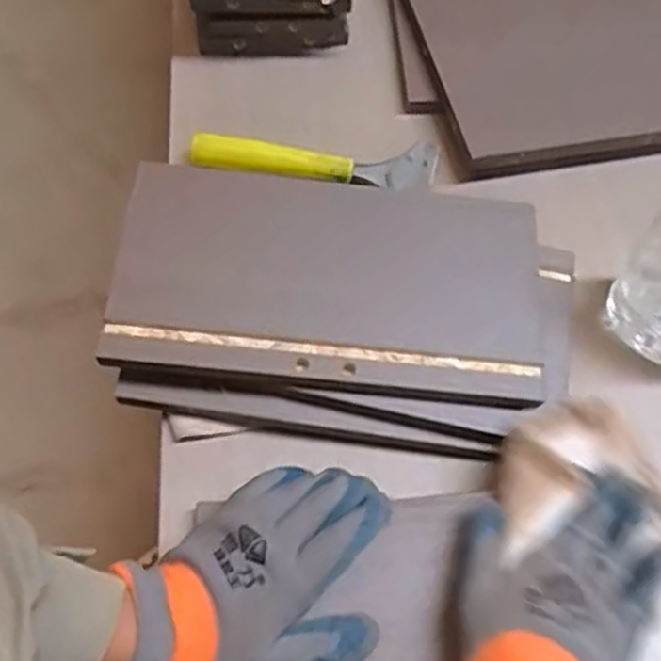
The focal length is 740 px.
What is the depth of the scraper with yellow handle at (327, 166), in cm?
64.2
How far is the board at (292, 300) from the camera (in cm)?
53.6
